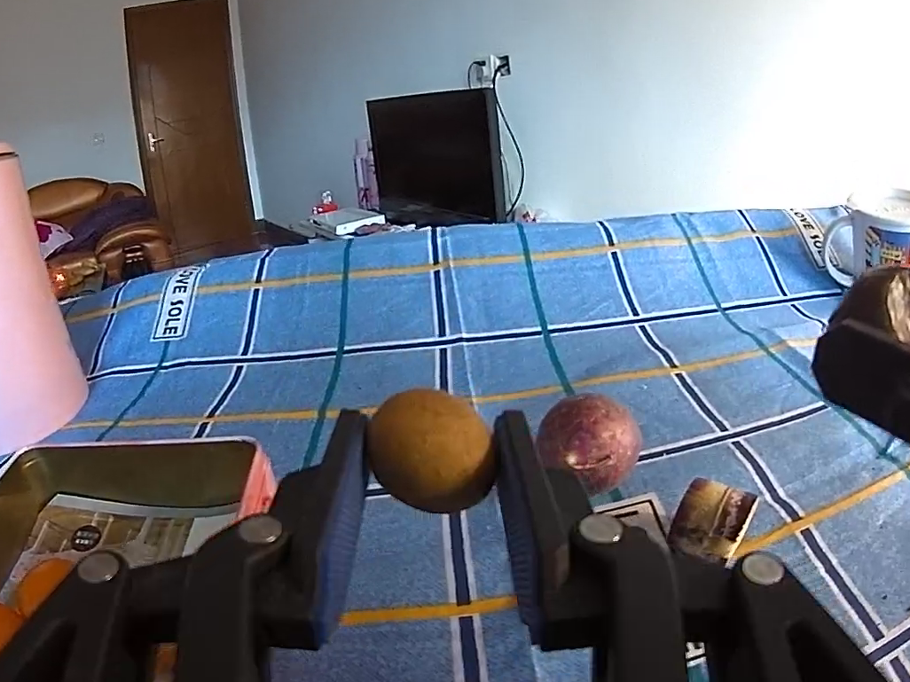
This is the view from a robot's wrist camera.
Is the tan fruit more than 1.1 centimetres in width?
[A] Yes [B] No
A
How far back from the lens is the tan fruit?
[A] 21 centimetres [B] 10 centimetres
B
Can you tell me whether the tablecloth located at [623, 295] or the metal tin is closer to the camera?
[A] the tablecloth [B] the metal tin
B
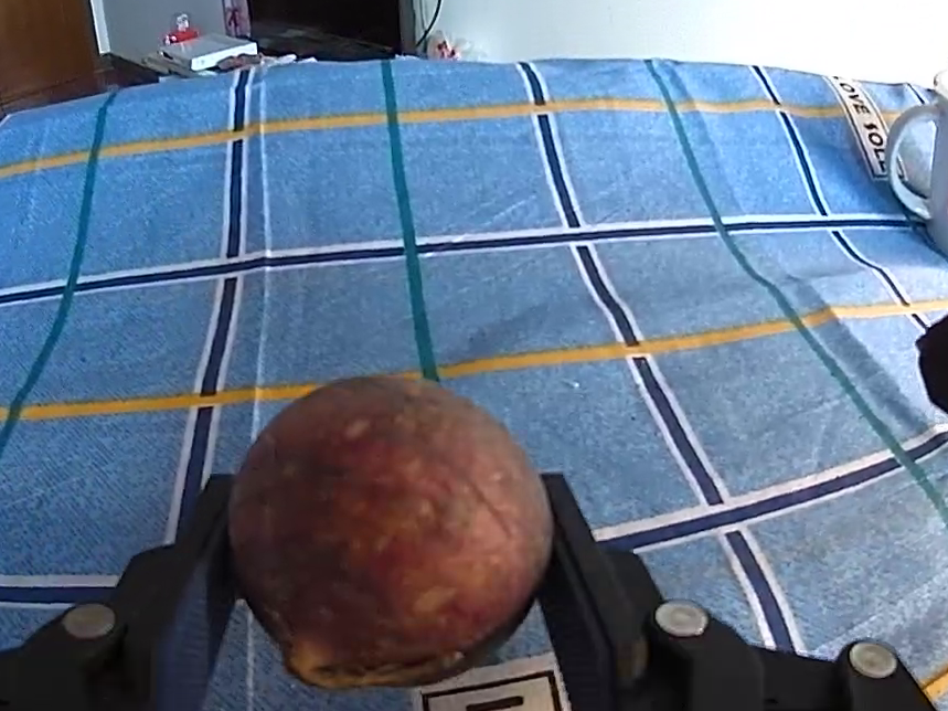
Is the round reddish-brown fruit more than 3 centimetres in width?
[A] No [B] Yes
B
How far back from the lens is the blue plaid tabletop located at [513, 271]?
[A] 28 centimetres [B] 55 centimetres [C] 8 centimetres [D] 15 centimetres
A
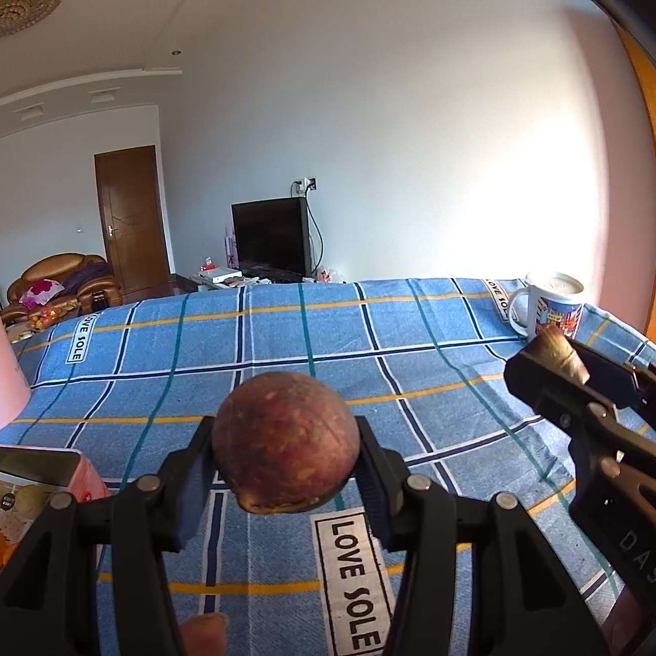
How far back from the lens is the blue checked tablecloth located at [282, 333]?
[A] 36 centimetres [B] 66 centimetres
A
